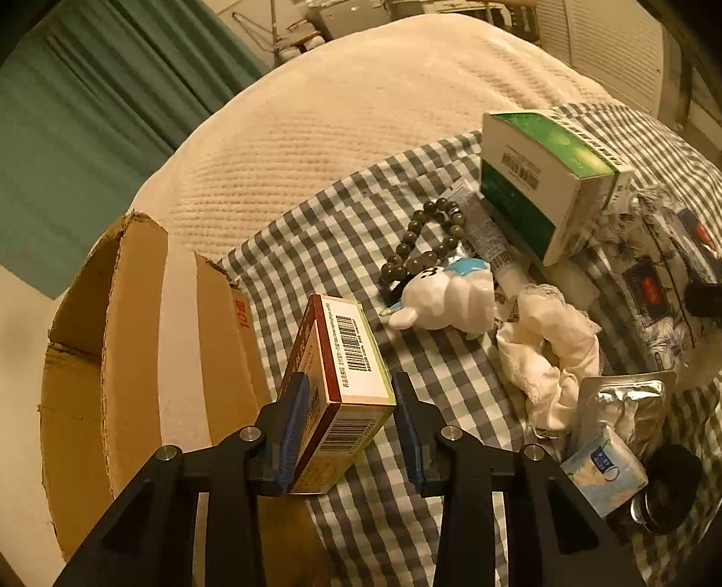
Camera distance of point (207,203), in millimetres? about 316 millimeters
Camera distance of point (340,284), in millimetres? about 232 millimeters
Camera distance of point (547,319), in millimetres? about 142 millimeters
